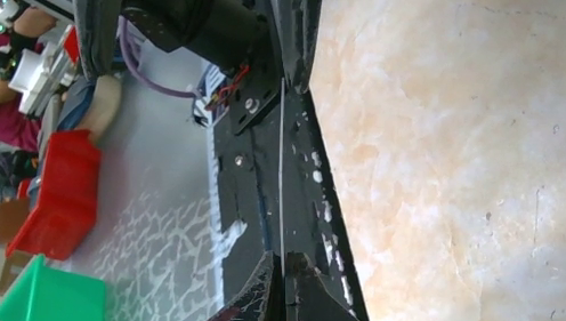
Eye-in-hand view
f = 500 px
Q: closest to cam between the point at (503,31) and the point at (283,104)?
A: point at (503,31)
Q: Roughly how far is the point at (283,104) from the point at (151,33) in the actual scene (cm)?
A: 12.9
Q: Am I right that the point at (122,57) is closer to the camera than the point at (285,38), or not? Write 1 for yes and 0 for no.
A: 0
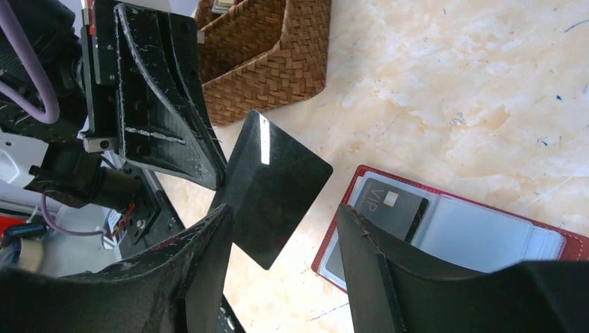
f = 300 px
Q: closest to cam between the point at (223,86) and the point at (54,21)?
A: point at (54,21)
Q: Roughly how far is the point at (54,21) from the point at (160,65) in the actual scene (cm)?
A: 10.1
Q: Am I right that the point at (483,116) is closer to the camera than the point at (117,47), or not? Write 1 for yes and 0 for no.
A: 0
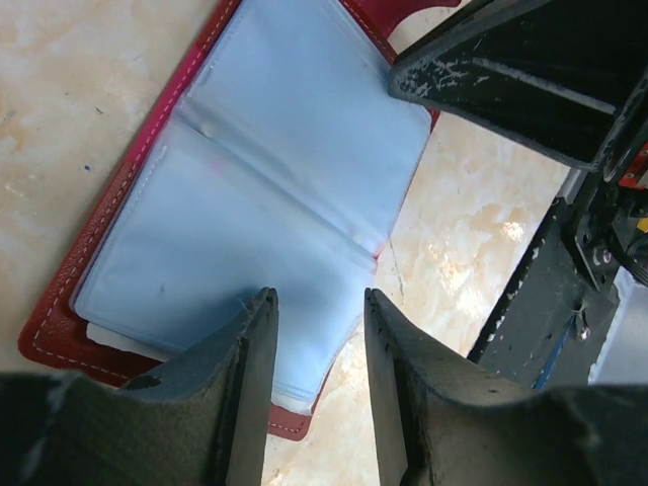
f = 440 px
Q: closest to cam between the point at (280,20) and the point at (601,201)?
A: point at (280,20)
Q: Roughly how far is the point at (280,20) from the point at (535,355) in the actual scene (cm)?
A: 23.8
Q: Am I right that the point at (407,69) is closer to the camera than the point at (179,329), or not? Write 1 for yes and 0 for no.
A: 0
